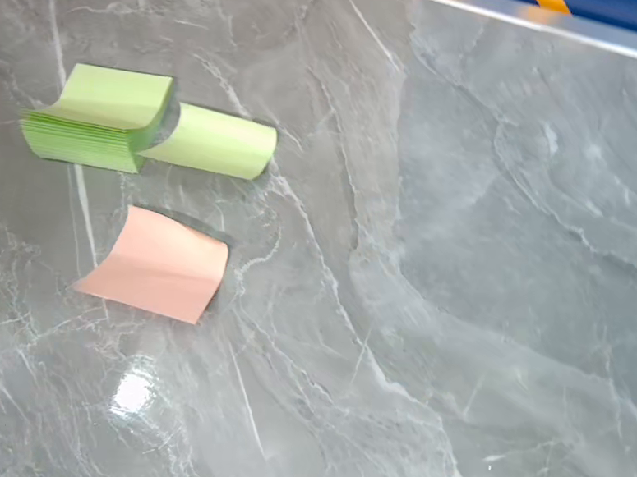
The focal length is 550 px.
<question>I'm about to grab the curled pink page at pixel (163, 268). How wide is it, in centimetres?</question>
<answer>7.5 cm.</answer>
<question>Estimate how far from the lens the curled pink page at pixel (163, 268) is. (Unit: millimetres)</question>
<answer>355 mm.</answer>
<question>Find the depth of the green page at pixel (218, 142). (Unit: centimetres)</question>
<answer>38.7 cm.</answer>
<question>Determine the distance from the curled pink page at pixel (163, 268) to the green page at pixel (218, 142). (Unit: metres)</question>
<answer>0.091 m.</answer>
